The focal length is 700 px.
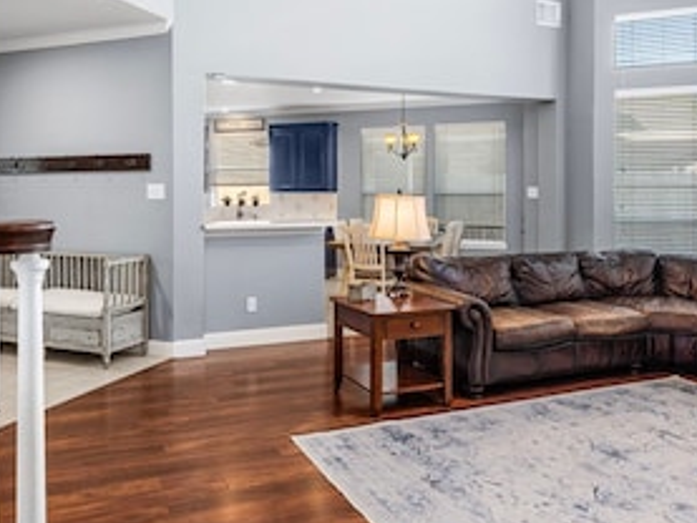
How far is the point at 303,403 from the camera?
4.33 metres

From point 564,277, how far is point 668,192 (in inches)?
67.6

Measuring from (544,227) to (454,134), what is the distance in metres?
2.44

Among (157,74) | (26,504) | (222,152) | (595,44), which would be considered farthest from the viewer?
(222,152)

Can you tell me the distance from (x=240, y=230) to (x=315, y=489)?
2.95 m

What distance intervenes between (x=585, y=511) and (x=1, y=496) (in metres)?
2.35

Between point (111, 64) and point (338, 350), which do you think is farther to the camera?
point (111, 64)

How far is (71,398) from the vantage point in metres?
4.30

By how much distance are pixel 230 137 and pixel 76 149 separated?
4626 mm

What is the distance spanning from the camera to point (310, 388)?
464 cm

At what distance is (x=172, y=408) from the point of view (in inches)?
164

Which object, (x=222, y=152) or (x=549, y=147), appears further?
(x=222, y=152)

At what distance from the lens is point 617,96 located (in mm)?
6375

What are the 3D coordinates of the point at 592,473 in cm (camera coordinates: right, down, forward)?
(110, 94, 332)

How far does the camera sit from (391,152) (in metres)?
9.47

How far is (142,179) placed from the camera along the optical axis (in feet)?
17.4

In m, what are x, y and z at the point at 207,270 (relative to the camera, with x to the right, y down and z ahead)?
(-1.13, 0.05, 5.62)

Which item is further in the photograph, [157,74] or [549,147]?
[549,147]

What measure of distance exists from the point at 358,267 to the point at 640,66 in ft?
10.4

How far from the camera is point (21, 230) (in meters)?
1.16

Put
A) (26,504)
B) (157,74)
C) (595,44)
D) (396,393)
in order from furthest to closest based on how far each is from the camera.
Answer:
(595,44) → (157,74) → (396,393) → (26,504)

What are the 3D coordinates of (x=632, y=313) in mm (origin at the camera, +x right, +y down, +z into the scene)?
(1979, 335, 5021)

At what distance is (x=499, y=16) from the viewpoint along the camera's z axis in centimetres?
631
